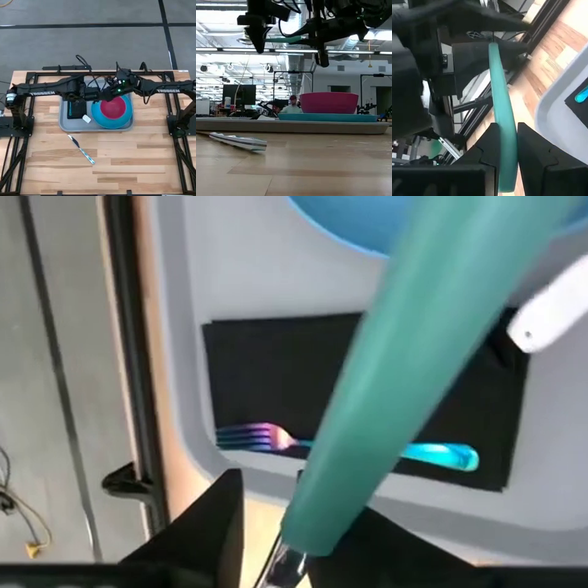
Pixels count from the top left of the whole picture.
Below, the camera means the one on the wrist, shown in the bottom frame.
[request] Is the separation between the teal-handled fork seen at (441, 456) and the tool tip below 430 mm?
[reply] yes
[request] left/right distance from the fingertips to the white tag seen at (562, 300)
[mm]
[reply] right by 164 mm
[request] In the approach direction, what's the distance between the fingertips and the white tag seen at (562, 300), in mm?
[reply] 125 mm
